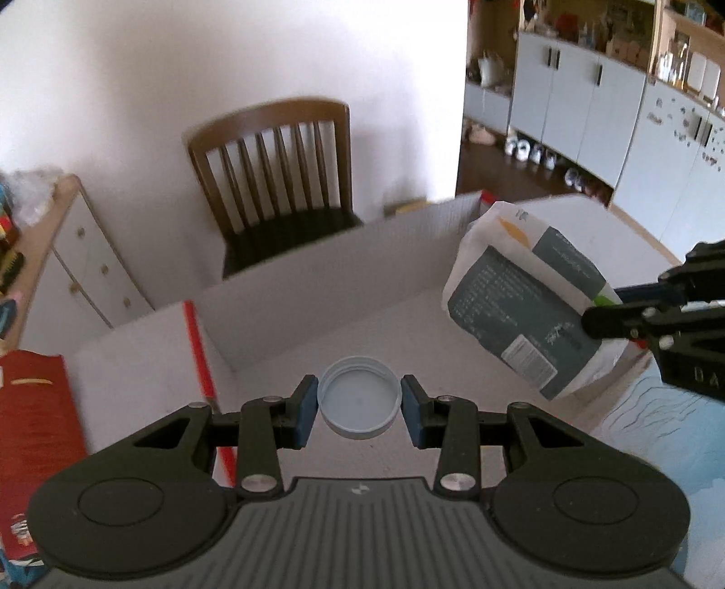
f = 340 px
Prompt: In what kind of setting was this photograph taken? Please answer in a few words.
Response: An indoor room

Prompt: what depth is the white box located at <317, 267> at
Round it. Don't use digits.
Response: Twenty-seven centimetres

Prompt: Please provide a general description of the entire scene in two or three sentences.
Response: A black two-jawed gripper in the foreground holds a round, pale object in front of an open white container with red edging. At the right, a second black gripper holds a white and grey packet over the container. A dark wooden chair stands against a white wall behind, with white cabinets and several shoes visible in the background.

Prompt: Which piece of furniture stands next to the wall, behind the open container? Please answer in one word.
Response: Chair

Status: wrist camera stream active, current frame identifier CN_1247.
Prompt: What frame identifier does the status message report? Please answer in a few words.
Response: CN_1247

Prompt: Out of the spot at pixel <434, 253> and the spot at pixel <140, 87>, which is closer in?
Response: The spot at pixel <434, 253>

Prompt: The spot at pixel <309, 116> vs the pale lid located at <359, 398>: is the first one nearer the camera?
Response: Nope

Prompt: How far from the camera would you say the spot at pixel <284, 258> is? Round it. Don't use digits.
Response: Twenty-five centimetres

